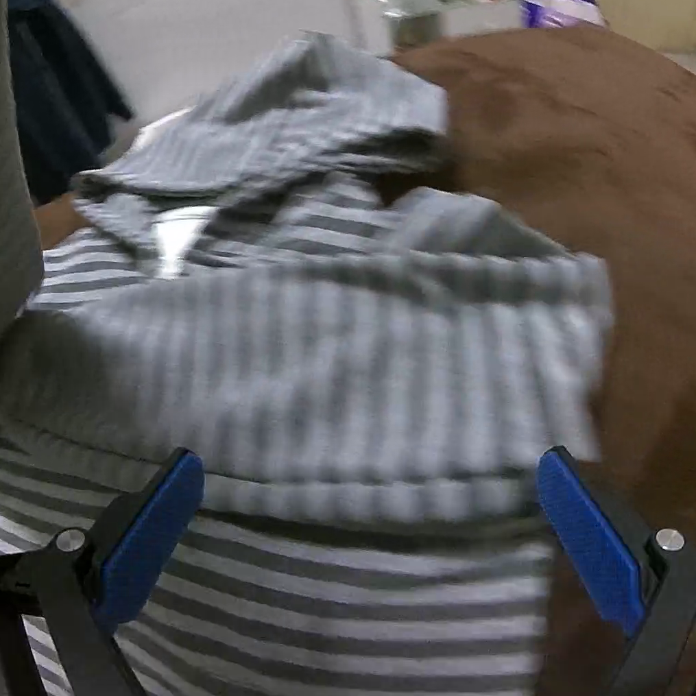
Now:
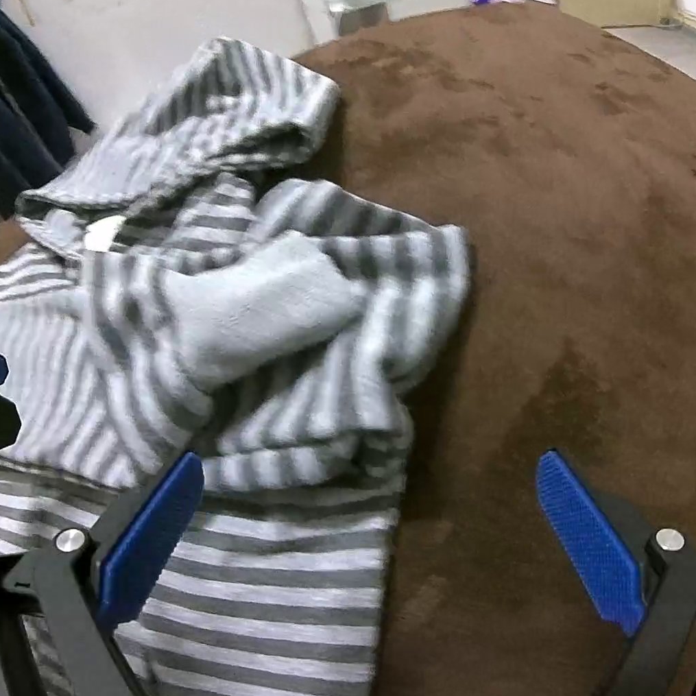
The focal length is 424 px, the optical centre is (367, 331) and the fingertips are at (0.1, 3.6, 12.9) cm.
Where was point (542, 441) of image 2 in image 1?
[675, 468]
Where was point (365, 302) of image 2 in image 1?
[528, 326]
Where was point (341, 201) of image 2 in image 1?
[493, 218]
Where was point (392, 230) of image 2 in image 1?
[540, 255]
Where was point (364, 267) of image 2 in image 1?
[519, 290]
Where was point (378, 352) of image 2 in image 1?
[566, 380]
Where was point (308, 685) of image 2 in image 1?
out of view
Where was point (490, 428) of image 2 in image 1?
[633, 456]
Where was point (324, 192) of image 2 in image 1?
[478, 207]
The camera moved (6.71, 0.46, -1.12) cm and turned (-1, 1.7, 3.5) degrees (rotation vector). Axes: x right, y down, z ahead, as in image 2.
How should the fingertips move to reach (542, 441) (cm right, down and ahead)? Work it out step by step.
In image 1: (675, 468)
Lens distortion: too large to triangulate
Depth by eye ≈ 16.9 cm
Right of the camera ≈ 7.6 cm
Down from the camera ≈ 4.8 cm
Offset = (right, down, depth) − fingertips = (7.6, 4.8, 16.9) − (0.1, 3.6, 12.9) = (7.5, 1.2, 4.0) cm
If I closed now, would that point be between the fingertips? no
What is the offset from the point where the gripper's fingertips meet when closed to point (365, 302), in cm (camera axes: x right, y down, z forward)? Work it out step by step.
In image 1: (528, 326)
Lens distortion: small
Without the rotation = (528, 326) rotated by (1, -1.7, -3.5) degrees = (513, 309)
Parallax in x = 513 − 365 = 148 px
Pixels from centre = 513 − 367 = 146 px
Depth = (focal length × move right − pixels from centre × move ahead) ÷ parallax = (424 × 6.71 − 146 × (-1.12)) ÷ 148 = (2845.04 − (-163.52)) ÷ 148 = 3008.56 ÷ 148 = 20.3 cm
Right of the camera = (x − centre x) × depth ÷ focal length = (365 − 367) × 20.3 ÷ 424 = -0.1 cm
Down from the camera = (y − centre y) × depth ÷ focal length = (302 − 331) × 20.3 ÷ 424 = -1.4 cm
Offset = (right, down, depth) − fingertips = (-0.1, -1.4, 20.3) − (0.1, 3.6, 12.9) = (-0.2, -5.0, 7.4) cm
If I closed now, would that point be between the fingertips? no
